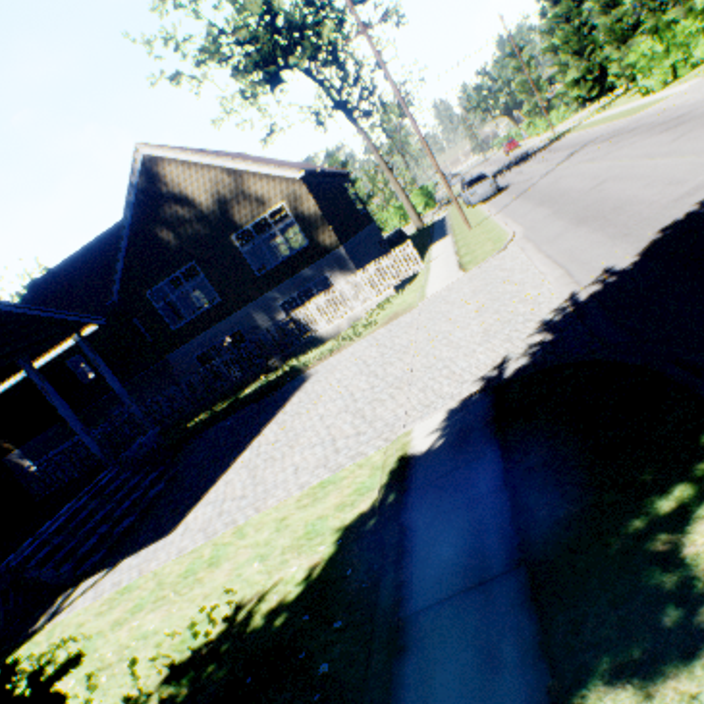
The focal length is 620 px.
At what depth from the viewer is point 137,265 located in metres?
30.1

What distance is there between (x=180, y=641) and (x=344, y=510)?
8.19 feet

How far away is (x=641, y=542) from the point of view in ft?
13.2

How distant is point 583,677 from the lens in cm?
330

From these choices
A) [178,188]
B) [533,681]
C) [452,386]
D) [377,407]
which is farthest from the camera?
[178,188]

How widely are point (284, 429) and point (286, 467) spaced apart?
9.80ft

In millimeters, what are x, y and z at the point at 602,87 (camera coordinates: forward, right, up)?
(58791, 23658, 24372)

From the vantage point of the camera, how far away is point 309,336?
1074 inches

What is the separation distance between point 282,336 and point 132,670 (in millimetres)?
20705

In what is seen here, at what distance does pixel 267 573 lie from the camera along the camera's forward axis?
7.59 m

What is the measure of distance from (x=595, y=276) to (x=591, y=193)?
9.50 metres

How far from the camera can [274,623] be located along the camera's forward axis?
632 centimetres

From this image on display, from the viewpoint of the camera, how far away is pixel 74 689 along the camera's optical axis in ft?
25.8

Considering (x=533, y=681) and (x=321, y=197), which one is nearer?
(x=533, y=681)

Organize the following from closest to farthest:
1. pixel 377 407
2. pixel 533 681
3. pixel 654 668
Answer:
pixel 654 668
pixel 533 681
pixel 377 407

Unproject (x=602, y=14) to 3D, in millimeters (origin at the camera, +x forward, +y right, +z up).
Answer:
(48041, 19101, 25114)

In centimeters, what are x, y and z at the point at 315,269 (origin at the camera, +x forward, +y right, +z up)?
(2897, -152, 359)

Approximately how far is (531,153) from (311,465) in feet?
180

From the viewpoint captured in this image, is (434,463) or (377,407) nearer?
(434,463)

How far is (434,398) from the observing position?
983 cm

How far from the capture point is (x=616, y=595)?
3723mm

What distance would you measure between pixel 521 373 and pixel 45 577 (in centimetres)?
1035

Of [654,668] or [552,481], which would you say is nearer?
[654,668]
